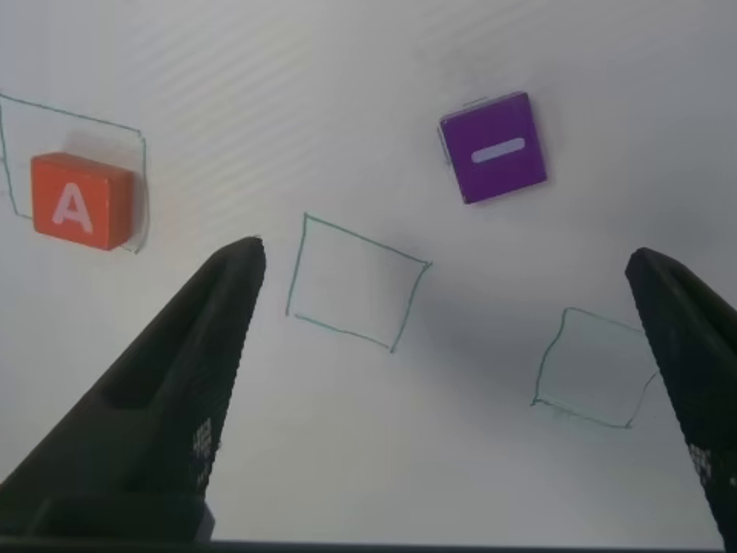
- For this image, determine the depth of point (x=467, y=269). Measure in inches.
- 7.7 inches or so.
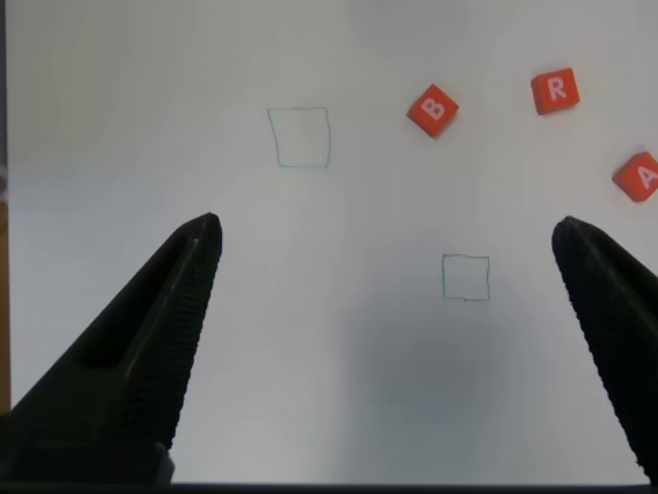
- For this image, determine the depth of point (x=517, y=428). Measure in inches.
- 14.5 inches or so.
